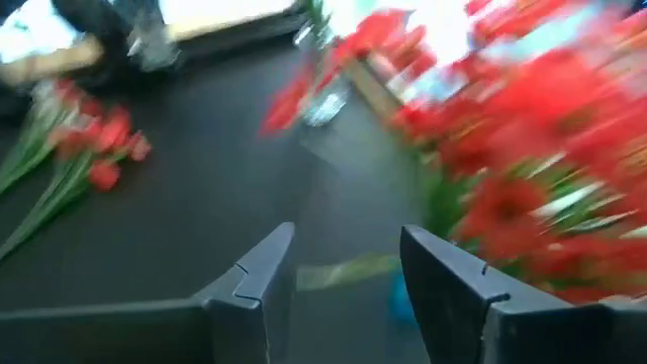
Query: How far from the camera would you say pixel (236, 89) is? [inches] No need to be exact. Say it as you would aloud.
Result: twenty-two inches
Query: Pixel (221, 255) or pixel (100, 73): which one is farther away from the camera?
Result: pixel (100, 73)
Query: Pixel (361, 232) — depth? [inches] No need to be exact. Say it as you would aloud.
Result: sixteen inches
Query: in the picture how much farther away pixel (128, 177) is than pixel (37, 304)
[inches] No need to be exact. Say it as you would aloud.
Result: four inches
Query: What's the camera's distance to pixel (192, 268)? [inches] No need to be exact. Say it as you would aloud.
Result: fifteen inches
